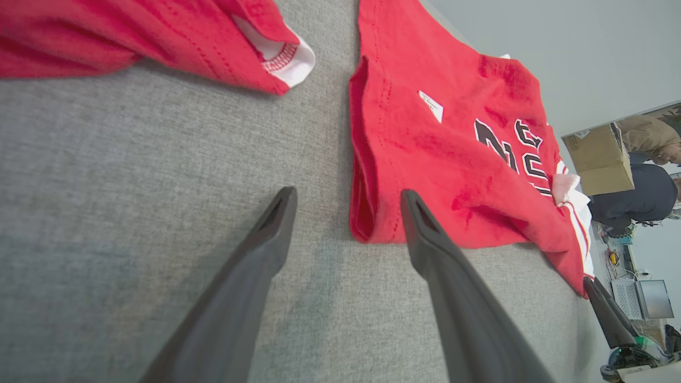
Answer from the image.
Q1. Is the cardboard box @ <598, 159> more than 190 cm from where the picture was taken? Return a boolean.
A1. false

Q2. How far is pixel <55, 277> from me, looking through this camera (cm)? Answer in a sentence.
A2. The distance between the lens and pixel <55, 277> is 6.6 cm.

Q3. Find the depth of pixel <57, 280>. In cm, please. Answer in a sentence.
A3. The camera is separated from pixel <57, 280> by 6.6 cm.

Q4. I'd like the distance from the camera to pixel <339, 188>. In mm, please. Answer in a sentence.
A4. Pixel <339, 188> sits 127 mm from the camera.

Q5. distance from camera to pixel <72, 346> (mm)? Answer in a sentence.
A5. Seen from the camera, pixel <72, 346> lies at a depth of 65 mm.

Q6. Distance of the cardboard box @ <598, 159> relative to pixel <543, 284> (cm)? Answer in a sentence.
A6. Pixel <543, 284> and the cardboard box @ <598, 159> sit about 105.2 cm from each other.

